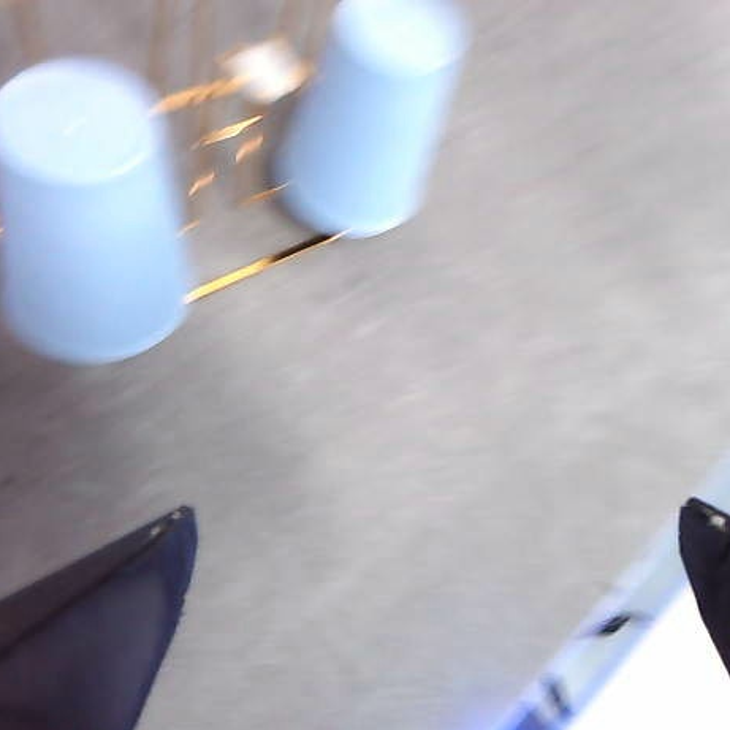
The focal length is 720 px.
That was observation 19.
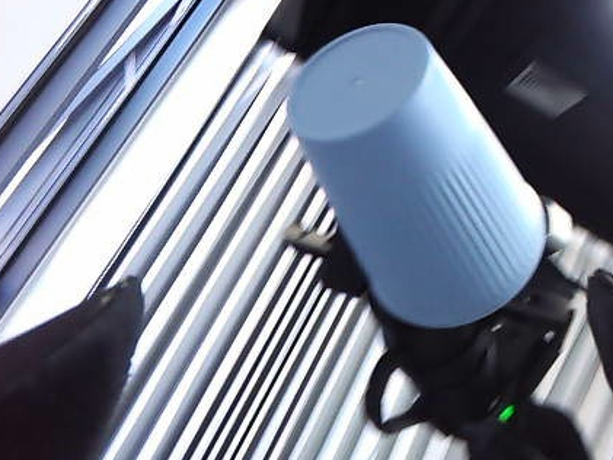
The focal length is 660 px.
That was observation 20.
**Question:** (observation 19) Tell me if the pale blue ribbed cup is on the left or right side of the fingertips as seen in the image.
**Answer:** left

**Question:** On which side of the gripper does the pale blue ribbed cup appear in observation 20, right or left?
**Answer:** right

